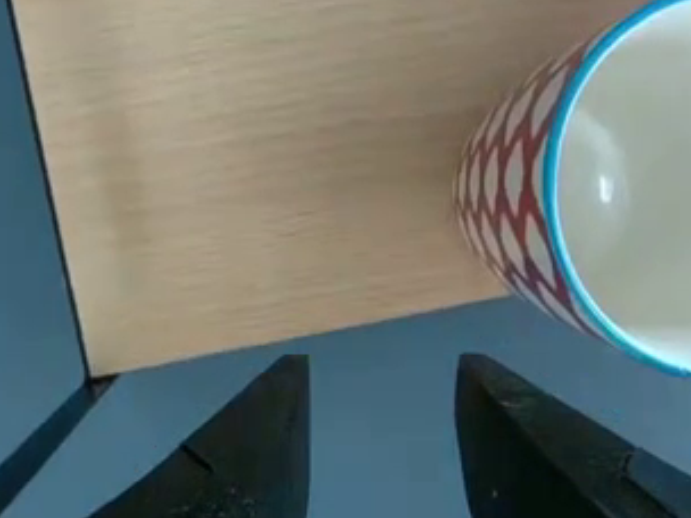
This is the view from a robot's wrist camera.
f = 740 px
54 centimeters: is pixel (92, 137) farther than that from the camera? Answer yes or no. No
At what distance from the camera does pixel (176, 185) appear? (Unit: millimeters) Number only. 245
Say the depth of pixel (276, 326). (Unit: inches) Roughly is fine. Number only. 10
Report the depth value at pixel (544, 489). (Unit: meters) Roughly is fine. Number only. 0.08
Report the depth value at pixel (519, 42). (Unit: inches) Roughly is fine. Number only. 10
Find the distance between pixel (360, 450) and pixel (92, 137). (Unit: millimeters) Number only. 163
